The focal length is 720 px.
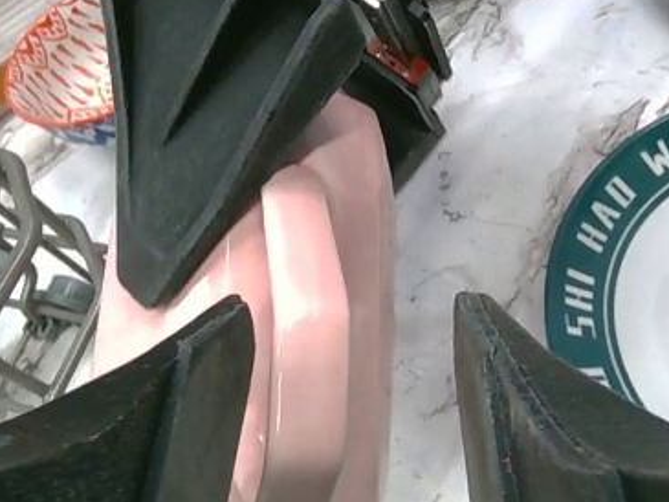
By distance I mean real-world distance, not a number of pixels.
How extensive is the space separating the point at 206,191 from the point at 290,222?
0.023m

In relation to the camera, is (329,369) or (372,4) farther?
(372,4)

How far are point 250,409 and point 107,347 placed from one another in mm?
50

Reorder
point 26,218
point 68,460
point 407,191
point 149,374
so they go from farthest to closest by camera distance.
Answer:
point 407,191, point 26,218, point 149,374, point 68,460

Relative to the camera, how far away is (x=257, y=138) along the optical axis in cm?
15.1

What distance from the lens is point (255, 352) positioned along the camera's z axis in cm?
15.2

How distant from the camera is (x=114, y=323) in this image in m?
0.177

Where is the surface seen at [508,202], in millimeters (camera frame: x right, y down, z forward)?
(82, -23, 331)

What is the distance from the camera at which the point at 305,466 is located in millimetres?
130

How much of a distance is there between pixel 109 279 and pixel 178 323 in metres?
0.031

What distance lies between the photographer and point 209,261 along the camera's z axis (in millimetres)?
163

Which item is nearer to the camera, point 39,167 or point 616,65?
point 616,65

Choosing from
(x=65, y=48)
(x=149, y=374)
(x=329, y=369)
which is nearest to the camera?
(x=149, y=374)

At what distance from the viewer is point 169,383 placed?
0.323 ft

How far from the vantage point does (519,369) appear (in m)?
0.098

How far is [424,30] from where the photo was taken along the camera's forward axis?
7.33 inches

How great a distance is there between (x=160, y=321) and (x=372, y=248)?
0.051 m

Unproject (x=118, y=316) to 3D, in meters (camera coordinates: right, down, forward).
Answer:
(-0.051, 0.015, 0.176)

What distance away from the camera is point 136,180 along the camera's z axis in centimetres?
16.7

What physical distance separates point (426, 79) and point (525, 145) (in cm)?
15.1

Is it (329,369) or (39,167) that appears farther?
(39,167)

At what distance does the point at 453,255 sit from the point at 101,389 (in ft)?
0.804

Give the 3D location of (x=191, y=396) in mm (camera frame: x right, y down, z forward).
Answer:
(-20, 20, 103)
